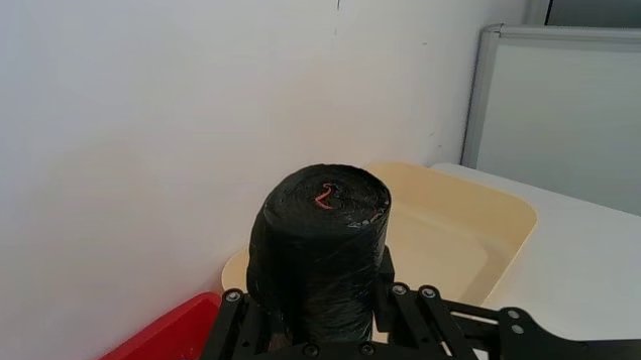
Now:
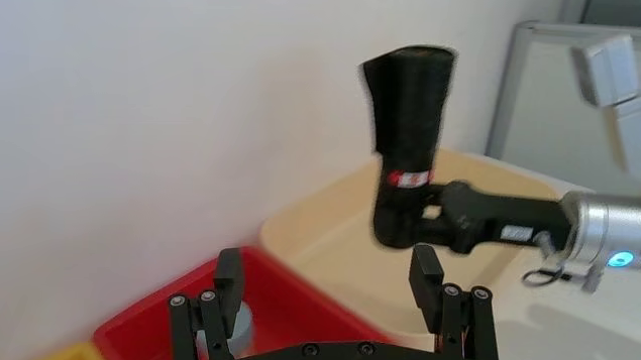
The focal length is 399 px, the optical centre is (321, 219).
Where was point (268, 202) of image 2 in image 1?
[227, 241]
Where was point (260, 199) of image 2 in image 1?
[219, 239]
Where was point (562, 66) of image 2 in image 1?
[531, 69]
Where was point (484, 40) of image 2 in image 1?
[450, 47]
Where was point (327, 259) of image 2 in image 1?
hidden
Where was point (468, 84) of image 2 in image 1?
[437, 92]
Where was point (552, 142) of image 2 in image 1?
[526, 146]
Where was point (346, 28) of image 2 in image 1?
[301, 49]
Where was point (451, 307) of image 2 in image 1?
on the gripper
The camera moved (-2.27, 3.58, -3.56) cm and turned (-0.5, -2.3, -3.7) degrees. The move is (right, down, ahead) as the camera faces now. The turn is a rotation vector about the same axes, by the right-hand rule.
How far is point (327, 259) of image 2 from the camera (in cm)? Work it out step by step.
Match in image 1: hidden, so can't triangulate
Estimated depth ≈ 54.8 cm
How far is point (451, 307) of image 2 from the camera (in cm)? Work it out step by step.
Match in image 1: it moves with the camera, so can't triangulate
Estimated depth ≈ 14.4 cm
